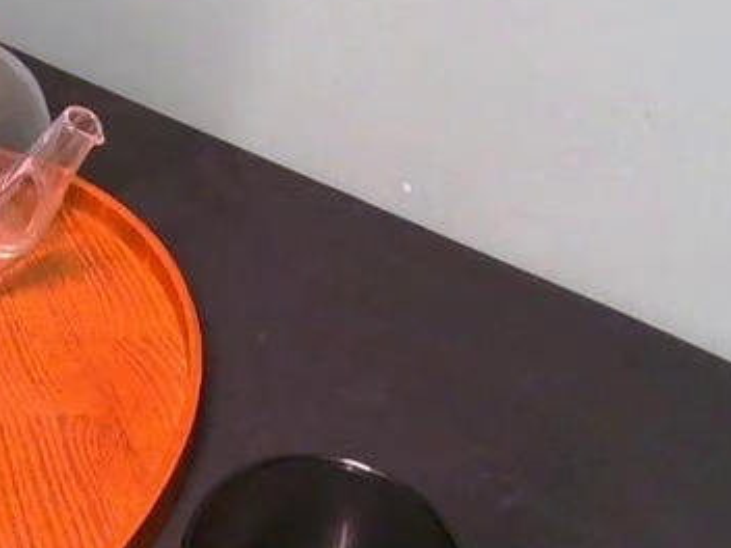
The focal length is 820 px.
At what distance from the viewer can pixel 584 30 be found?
37.0cm

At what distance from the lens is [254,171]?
45.5 centimetres

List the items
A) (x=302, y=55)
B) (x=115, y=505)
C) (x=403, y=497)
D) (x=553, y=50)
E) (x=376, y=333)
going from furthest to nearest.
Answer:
1. (x=302, y=55)
2. (x=553, y=50)
3. (x=376, y=333)
4. (x=115, y=505)
5. (x=403, y=497)

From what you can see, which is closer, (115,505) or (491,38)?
(115,505)

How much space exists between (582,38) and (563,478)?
191mm

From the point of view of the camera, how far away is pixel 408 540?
0.195m

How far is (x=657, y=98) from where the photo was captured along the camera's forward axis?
366 mm

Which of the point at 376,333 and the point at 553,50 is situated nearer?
the point at 376,333

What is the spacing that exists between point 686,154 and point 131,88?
1.079 feet

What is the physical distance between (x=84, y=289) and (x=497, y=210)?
0.207 meters

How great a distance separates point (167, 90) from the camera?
0.504 m

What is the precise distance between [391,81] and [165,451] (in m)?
0.239

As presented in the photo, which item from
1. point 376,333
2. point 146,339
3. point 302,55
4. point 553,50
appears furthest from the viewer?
point 302,55

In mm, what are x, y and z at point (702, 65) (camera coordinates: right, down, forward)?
(135, -84, 353)

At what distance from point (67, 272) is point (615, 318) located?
24.8cm

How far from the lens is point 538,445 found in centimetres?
30.8

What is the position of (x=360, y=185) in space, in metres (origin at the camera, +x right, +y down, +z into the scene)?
(-0.004, -0.048, 0.459)

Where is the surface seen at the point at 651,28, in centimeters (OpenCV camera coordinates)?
(11.6, -10.0, 35.7)

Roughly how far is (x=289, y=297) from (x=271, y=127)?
15.1cm

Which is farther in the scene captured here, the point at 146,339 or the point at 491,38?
the point at 491,38

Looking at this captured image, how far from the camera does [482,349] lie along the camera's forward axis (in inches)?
13.83

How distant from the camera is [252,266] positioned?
1.229 feet

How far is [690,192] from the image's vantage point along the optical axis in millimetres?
373
